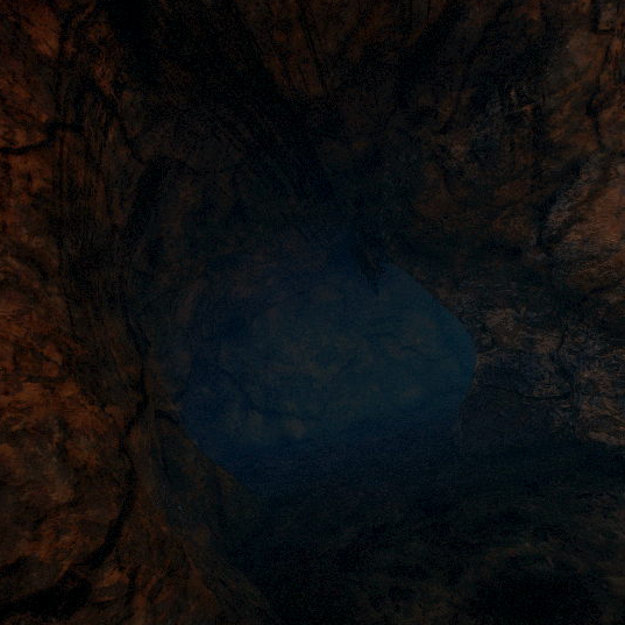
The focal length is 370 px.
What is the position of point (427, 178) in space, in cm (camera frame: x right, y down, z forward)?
(153, -178, 494)

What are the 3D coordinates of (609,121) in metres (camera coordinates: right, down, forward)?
(2.97, -1.92, 3.73)

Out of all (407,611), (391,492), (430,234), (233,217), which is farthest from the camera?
(233,217)

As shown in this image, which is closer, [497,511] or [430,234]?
[497,511]

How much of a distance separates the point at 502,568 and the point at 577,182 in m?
3.81

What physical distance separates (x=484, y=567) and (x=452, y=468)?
2640mm

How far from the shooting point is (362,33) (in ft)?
10.9

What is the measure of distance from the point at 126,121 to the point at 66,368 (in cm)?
225

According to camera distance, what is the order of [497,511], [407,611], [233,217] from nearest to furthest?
[407,611], [497,511], [233,217]

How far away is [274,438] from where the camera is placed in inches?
420

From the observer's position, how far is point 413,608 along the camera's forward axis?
8.40 feet

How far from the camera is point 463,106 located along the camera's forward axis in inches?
167

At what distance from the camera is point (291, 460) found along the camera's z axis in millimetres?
8396

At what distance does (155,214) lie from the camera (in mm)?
5126

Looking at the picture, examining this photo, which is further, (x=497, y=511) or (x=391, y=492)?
(x=391, y=492)

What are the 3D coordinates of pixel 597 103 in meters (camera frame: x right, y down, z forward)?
(2.81, -2.07, 3.67)

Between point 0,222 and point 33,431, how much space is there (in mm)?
1202

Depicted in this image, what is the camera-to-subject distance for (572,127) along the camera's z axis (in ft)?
12.4

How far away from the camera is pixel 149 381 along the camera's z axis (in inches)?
136

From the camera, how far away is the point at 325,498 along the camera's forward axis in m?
5.29

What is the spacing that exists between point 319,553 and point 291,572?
1.02ft

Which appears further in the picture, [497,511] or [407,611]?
[497,511]

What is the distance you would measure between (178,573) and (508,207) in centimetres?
480
